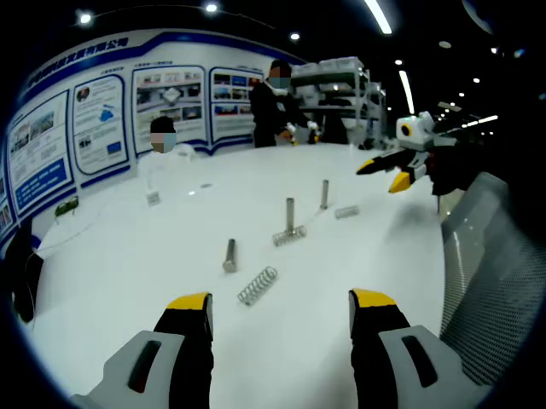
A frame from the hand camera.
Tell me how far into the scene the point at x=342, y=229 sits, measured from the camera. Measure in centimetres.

29 cm

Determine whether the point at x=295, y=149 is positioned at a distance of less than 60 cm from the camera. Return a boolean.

false

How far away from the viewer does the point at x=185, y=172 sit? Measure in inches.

28 in

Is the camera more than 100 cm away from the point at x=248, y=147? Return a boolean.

true

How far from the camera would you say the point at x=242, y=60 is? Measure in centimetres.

195 cm

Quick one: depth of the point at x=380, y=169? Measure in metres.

0.30 m

